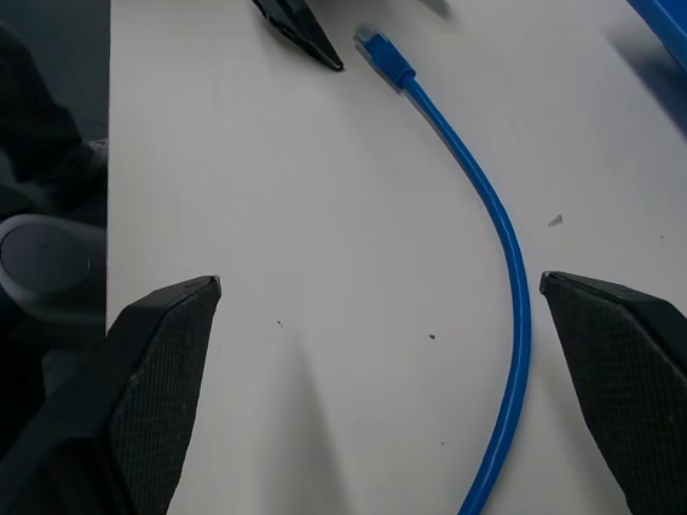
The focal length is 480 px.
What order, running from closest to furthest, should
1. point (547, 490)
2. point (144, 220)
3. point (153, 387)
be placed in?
point (153, 387), point (547, 490), point (144, 220)

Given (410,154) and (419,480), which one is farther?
(410,154)

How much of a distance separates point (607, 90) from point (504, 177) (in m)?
0.07

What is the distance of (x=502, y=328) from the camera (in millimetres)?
152

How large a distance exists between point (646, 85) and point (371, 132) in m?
0.12

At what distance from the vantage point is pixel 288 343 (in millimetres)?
153

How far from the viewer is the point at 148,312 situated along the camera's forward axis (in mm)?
75

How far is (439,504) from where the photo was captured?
0.13 metres

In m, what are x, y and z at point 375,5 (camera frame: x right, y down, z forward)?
(0.016, -0.124, 0.231)

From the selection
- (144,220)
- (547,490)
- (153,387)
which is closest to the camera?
(153,387)

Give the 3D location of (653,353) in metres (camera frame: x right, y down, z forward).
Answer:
(0.044, 0.014, 0.068)

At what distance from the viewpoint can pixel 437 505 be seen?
128 mm

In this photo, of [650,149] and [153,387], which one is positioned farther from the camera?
[650,149]

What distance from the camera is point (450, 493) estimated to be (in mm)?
130

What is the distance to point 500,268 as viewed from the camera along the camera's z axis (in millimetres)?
163

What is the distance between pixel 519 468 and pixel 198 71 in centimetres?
20.1

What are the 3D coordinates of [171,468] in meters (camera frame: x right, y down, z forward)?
(-0.026, 0.032, 0.072)

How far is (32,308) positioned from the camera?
0.33 m

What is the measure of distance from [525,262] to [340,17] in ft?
0.48

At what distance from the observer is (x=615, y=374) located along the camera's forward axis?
77 mm

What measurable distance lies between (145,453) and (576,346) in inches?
3.01

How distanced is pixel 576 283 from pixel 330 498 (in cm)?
8.7

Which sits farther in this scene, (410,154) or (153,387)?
(410,154)
